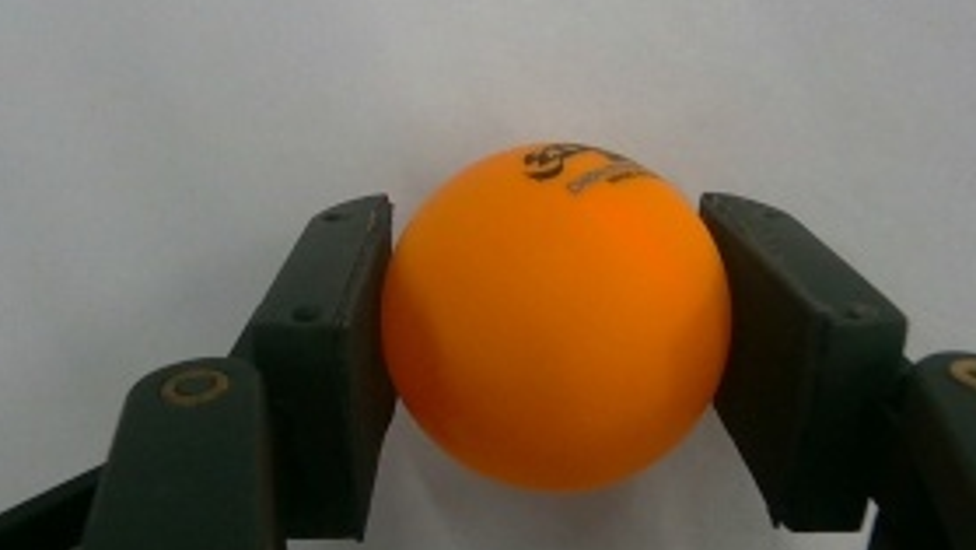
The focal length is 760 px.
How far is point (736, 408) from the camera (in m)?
0.090
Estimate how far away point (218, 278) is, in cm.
11.2
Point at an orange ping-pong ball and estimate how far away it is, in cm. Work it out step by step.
Position in the image: (554, 317)
Opposite edges: (435, 194), (680, 439)
Apparent size = √((680 - 435)² + (439 - 194)²) = 346 px
Actual size ≈ 3.9 cm
Distance = focal length × actual size / apparent size = 760 × 3.9 / 346 = 8.6 cm
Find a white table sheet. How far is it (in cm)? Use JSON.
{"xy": [99, 26], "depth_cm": 11.3}
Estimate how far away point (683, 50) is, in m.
0.111
